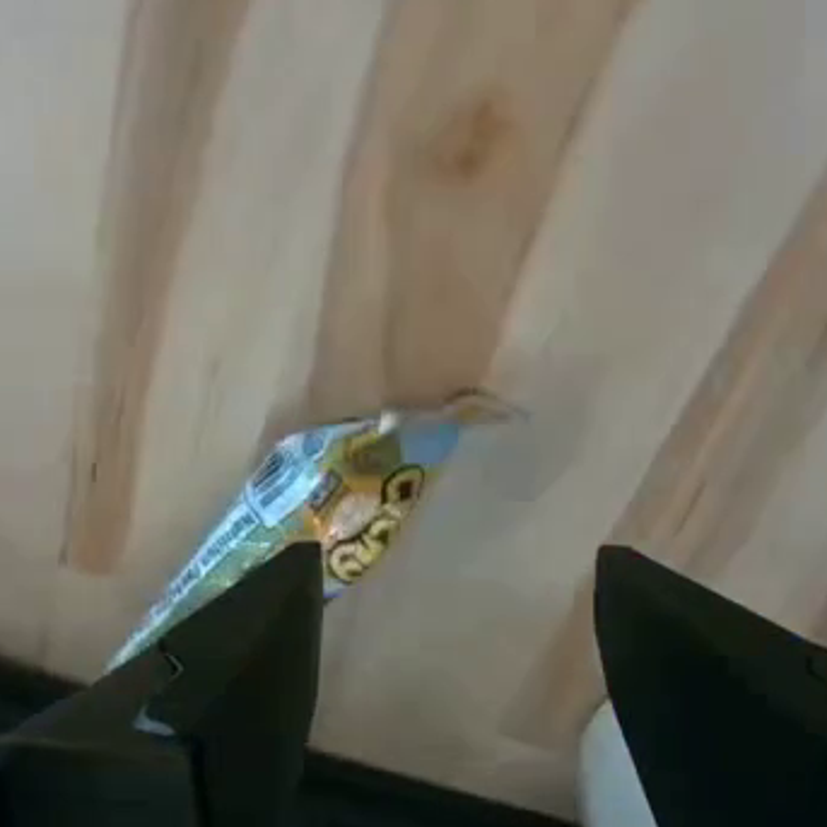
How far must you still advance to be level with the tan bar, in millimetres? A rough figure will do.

57 millimeters

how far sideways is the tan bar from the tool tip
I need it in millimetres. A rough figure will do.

27 millimeters to the left

